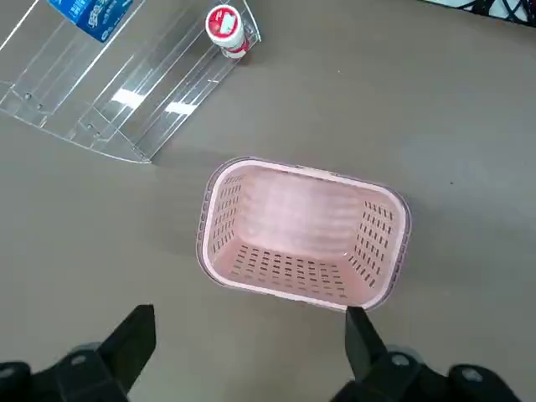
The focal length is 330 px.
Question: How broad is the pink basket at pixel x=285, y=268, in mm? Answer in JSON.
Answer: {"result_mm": 200}

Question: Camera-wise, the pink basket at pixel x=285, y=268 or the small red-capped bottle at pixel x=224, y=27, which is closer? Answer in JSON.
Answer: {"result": "small red-capped bottle"}

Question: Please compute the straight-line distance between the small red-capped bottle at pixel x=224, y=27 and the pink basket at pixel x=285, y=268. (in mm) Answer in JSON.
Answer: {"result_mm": 405}

